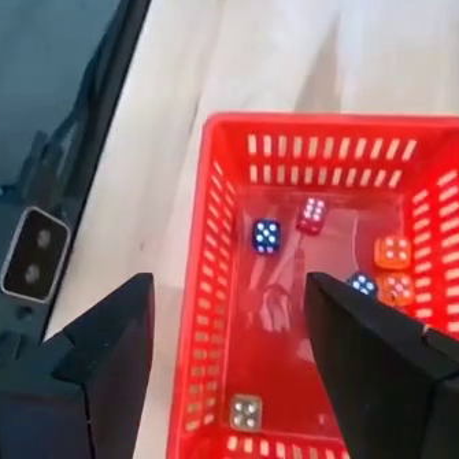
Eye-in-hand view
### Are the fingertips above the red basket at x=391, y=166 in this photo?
No.

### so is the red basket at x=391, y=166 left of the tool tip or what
no

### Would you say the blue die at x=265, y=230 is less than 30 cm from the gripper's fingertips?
yes

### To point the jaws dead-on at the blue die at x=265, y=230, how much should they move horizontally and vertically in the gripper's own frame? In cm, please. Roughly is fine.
Move 2 cm right and 3 cm down.

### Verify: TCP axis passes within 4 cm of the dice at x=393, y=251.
no

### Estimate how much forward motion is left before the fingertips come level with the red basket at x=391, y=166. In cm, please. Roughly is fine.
11 cm or so.

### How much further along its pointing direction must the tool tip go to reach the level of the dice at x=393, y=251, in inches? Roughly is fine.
4 in forward.

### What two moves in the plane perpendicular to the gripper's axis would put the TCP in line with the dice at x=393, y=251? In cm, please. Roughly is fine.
Shift 8 cm right and 4 cm down.

